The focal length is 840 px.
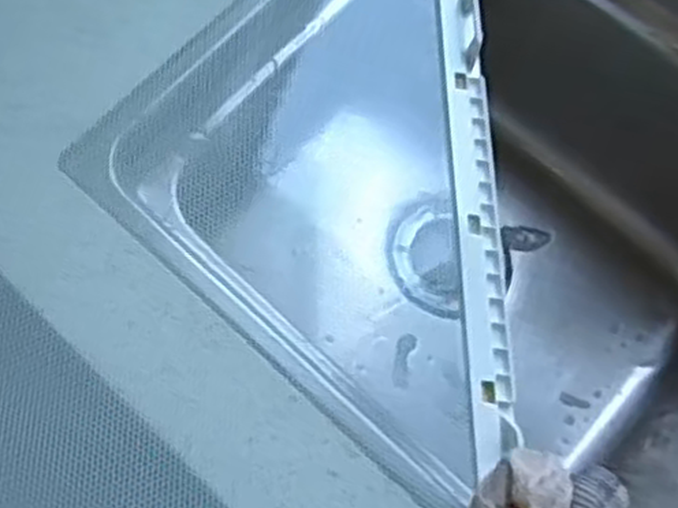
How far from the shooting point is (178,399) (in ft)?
1.598

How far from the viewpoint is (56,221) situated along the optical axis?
1.636 feet

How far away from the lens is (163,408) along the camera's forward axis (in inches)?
19.09

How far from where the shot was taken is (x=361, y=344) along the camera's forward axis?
2.559ft

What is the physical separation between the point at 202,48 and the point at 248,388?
22.9 centimetres

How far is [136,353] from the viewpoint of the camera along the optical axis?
0.489m

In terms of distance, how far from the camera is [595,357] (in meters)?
0.815

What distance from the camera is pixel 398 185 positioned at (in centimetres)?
81.5

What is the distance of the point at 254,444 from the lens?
0.487 metres

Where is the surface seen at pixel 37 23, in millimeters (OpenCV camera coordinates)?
(-203, -156, 531)

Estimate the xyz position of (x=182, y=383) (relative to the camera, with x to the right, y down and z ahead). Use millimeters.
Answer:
(-91, 75, 489)

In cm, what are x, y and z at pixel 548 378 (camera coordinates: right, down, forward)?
(17.1, 10.4, 80.3)

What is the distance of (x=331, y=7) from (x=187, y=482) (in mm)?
367

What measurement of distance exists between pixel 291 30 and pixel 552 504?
0.352 m

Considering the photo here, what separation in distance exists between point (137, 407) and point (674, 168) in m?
0.579

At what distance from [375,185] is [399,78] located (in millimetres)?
102

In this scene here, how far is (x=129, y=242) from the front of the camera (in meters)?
0.509
